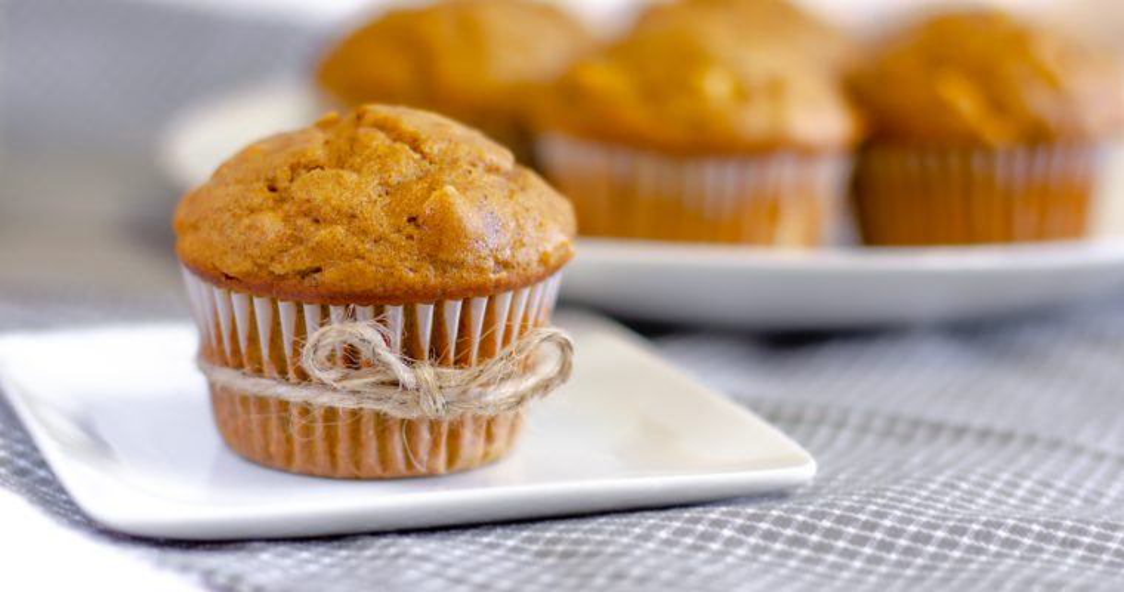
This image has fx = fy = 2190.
Input: How broad is the muffin at 367,268?
Output: 0.069 m
Input: What would a ruler say the knotted twine at 411,376 is, lengthwise?
Output: 0.063 m
Input: How long is the muffin dome at 373,215 in actual size?
Output: 0.069 m
Input: Straight-line distance, the muffin dome at 373,215 to the white paper cupcake liner at 358,429?
Output: 0.039 m
Input: Depth of the muffin dome at 373,215 from the viewer?
Output: 0.376 m
